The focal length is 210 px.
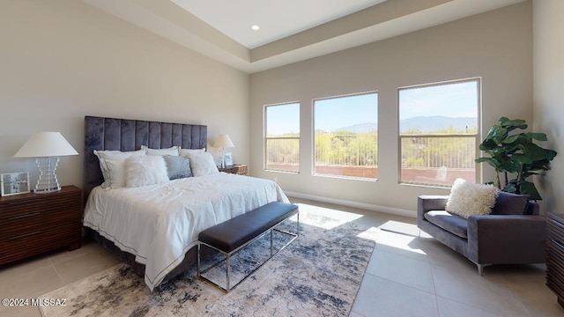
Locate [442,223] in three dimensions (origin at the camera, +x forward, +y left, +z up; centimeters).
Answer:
(246, -185, -74)

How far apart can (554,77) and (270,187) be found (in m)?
3.58

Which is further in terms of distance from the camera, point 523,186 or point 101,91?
point 101,91

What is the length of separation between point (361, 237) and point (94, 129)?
3.94 metres

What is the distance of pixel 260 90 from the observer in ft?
17.9

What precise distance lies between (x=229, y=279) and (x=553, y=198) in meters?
3.73

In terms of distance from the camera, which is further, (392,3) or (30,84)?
(392,3)

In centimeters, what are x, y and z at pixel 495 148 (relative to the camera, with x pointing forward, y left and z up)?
(271, -270, 13)

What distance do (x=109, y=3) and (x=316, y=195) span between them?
462cm

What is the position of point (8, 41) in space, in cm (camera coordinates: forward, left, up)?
(238, 305, 130)

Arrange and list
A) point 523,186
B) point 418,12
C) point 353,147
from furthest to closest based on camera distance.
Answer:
1. point 353,147
2. point 418,12
3. point 523,186

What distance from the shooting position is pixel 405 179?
380 cm

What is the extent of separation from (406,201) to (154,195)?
3830 millimetres

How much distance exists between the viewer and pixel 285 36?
423 cm

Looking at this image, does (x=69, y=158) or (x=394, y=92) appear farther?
(x=394, y=92)

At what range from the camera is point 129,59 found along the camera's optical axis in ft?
11.0

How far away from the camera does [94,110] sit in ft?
9.98

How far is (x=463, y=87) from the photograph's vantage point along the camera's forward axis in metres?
3.33

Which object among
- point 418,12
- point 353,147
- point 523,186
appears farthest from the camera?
point 353,147

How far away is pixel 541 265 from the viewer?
2.24 meters

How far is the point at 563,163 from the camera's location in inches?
91.0

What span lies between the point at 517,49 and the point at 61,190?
240 inches

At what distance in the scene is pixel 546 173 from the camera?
265cm
